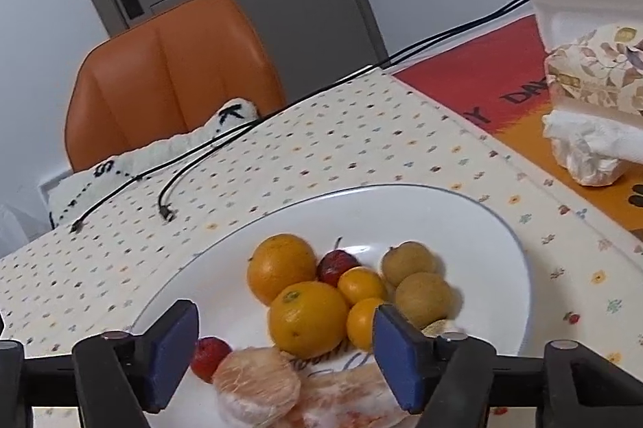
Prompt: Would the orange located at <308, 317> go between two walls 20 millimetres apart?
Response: No.

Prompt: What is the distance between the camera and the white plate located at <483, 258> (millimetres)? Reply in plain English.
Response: From the lens, the white plate located at <483, 258> is about 226 millimetres away.

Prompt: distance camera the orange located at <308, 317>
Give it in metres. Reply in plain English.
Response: Along the camera's viewing axis, the orange located at <308, 317> is 0.235 metres out.

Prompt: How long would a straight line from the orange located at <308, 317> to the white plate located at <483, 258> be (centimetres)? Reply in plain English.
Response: In the real scene, the orange located at <308, 317> and the white plate located at <483, 258> are separated by 8.7 centimetres, point to point.

